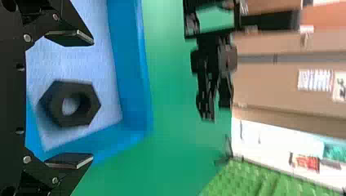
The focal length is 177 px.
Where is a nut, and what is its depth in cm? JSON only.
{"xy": [83, 117], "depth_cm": 35.7}
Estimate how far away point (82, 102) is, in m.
0.373
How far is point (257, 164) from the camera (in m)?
1.039
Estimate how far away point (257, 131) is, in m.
2.568
